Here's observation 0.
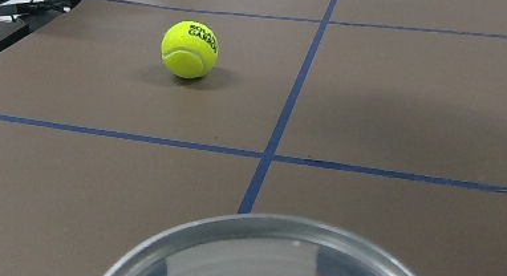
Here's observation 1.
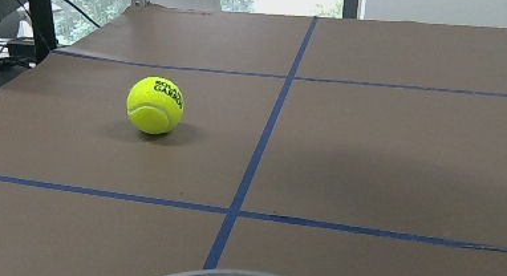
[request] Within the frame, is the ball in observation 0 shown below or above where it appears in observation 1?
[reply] above
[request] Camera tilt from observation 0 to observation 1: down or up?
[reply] up
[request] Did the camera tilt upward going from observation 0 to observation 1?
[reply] yes
